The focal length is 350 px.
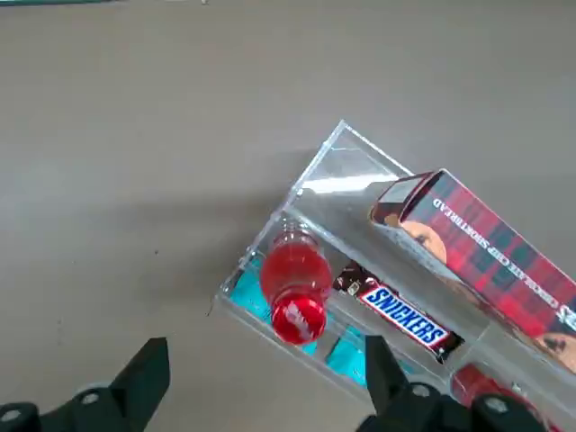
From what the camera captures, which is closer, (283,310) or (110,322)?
(283,310)

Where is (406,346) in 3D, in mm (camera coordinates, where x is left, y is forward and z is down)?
(-144, 427, 159)

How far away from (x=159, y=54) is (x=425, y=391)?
1.456 ft

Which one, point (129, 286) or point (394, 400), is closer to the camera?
point (394, 400)

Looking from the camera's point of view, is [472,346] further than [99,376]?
No

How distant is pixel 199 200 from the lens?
427 millimetres

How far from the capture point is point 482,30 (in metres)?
0.41

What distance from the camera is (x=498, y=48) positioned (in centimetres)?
41.1

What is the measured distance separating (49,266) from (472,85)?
56.6 centimetres

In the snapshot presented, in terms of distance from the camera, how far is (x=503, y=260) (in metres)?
0.19

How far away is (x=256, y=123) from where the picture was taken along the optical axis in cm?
41.9

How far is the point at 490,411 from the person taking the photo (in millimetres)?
87

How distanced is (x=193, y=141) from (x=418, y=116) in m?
0.27

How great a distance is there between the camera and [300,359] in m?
0.44

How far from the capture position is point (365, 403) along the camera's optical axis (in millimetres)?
447

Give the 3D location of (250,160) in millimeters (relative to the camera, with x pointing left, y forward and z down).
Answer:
(47, 423, -69)

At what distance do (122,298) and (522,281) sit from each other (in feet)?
1.39

